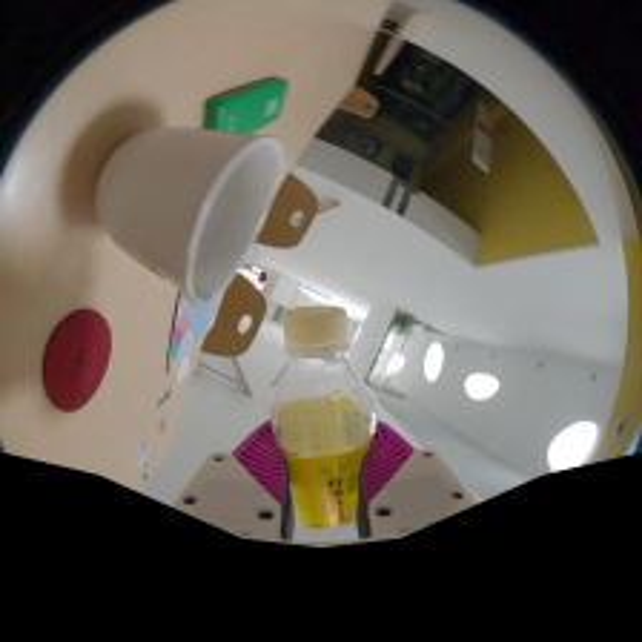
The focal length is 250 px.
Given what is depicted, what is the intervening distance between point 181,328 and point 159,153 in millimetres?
339

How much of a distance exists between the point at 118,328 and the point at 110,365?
42mm

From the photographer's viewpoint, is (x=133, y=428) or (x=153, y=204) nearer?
(x=153, y=204)

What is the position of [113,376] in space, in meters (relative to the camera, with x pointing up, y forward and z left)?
(-0.061, 0.192, 0.224)

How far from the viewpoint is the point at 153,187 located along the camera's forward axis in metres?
0.081

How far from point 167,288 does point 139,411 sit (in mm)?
193

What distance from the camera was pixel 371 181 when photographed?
3.358 m

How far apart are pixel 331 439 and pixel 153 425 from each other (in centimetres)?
43.0

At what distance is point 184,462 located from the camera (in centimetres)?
167.1

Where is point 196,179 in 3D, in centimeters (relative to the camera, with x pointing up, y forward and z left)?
(5.6, 8.0, 5.0)

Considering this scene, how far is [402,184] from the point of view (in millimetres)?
3396

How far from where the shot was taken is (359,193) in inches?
131.32

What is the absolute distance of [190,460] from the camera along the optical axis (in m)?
1.749

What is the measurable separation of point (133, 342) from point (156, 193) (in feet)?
0.711

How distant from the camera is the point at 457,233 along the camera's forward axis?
3.435 m

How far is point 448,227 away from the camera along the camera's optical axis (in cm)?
343.0

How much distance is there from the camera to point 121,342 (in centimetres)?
19.9

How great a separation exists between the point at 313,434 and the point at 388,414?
578.6cm

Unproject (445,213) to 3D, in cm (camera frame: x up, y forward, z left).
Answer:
(171.9, 343.4, -200.3)
